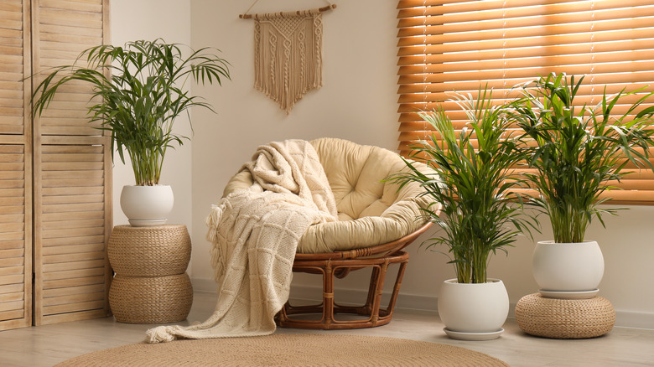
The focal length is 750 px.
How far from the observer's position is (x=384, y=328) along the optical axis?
12.0 feet

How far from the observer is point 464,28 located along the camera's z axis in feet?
13.5

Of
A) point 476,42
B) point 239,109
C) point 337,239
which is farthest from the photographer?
point 239,109

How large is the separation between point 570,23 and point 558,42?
111 millimetres

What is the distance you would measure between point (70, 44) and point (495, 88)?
2.27 m

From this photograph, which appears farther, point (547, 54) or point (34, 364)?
point (547, 54)

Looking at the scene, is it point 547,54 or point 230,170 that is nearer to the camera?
point 547,54

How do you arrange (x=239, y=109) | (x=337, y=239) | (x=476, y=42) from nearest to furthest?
(x=337, y=239)
(x=476, y=42)
(x=239, y=109)

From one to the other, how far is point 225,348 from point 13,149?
5.10 ft

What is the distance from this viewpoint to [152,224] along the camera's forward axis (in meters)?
3.96

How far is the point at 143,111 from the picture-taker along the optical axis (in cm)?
383

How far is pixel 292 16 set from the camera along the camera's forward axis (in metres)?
4.68

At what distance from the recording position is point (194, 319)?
13.0 ft

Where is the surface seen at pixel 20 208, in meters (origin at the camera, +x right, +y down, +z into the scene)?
(-1.54, 0.12, 3.77)

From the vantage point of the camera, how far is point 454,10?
163 inches

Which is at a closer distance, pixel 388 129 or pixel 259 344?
pixel 259 344

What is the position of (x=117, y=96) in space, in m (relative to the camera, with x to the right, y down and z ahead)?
(-1.06, -0.44, 3.80)

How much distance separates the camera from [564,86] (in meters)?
3.47

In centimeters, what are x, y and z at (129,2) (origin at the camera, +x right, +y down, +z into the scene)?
(-123, -113, 469)

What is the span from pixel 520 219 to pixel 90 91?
2.33 m

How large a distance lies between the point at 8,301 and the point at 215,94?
197cm

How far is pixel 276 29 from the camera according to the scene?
476 cm

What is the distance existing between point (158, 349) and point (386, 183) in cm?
152
